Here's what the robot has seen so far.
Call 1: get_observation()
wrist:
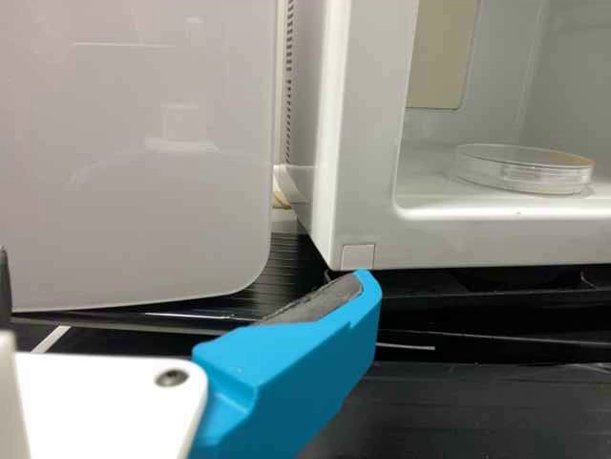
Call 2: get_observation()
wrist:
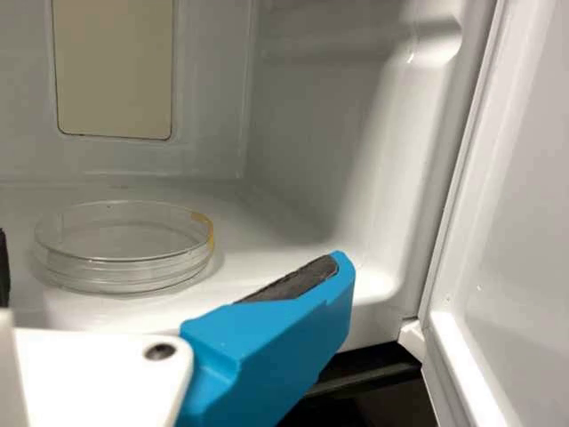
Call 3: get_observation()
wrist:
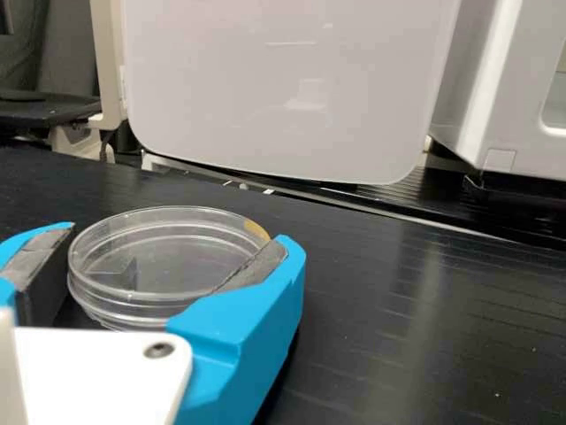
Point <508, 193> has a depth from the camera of 30.1 cm.
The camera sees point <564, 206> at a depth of 29.4 cm.
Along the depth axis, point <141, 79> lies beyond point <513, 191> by 5.0 cm.
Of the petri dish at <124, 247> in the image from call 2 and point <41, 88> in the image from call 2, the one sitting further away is point <41, 88> in the image from call 2.
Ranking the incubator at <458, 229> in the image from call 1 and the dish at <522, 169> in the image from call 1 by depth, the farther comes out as the dish.
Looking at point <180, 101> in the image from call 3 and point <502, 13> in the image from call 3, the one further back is point <180, 101> in the image from call 3.
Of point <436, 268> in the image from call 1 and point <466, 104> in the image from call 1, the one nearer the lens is point <436, 268> in the image from call 1.
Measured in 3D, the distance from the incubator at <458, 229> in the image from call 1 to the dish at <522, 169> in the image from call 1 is 9.0 cm.
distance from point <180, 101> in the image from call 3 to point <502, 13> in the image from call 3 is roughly 25.0 cm
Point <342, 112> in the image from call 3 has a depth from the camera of 31.0 cm.
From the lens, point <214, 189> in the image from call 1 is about 24.5 cm away.
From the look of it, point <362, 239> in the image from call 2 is 27.1 cm from the camera.
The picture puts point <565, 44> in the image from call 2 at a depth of 16.3 cm.
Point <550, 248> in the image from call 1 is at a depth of 26.6 cm.
